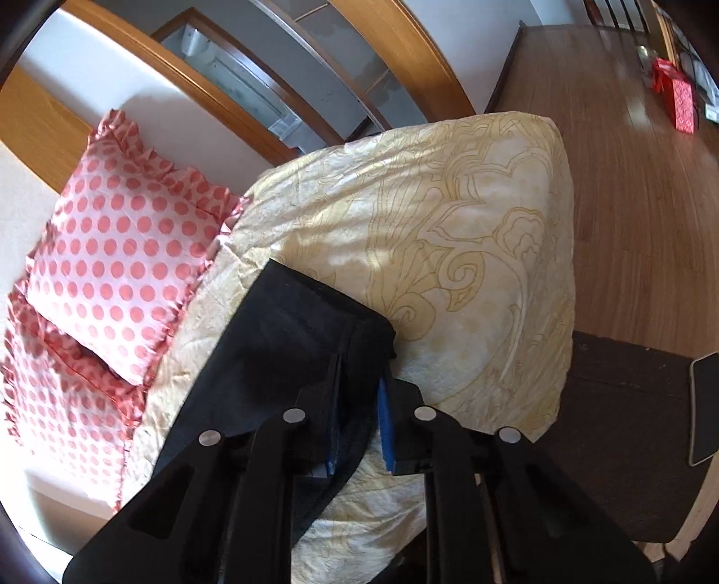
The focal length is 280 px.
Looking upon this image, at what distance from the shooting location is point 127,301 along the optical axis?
345 millimetres

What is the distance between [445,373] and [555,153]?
0.493 ft

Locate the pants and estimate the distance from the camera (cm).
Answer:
(288,342), 16.9 cm

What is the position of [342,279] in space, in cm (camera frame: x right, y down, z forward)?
(-1.0, -0.7, 17.5)

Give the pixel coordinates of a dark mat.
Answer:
[620,427]

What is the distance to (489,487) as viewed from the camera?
0.178ft

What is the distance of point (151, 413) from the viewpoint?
0.34 meters

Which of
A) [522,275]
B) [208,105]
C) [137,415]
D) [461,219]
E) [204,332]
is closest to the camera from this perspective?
[522,275]

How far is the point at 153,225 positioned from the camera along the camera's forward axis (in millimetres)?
359

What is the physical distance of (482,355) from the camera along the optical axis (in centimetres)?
11.0

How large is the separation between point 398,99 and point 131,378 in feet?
5.93

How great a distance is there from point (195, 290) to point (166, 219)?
13.5cm

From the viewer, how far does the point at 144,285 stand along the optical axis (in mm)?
357

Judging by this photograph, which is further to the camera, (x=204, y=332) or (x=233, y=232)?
(x=233, y=232)

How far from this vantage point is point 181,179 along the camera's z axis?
1.405 ft

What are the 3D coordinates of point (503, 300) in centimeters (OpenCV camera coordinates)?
(6.5, 0.5, 11.2)

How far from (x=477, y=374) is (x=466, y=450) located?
0.179 feet

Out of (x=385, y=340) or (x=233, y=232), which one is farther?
(x=233, y=232)

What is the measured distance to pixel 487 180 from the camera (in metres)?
0.14
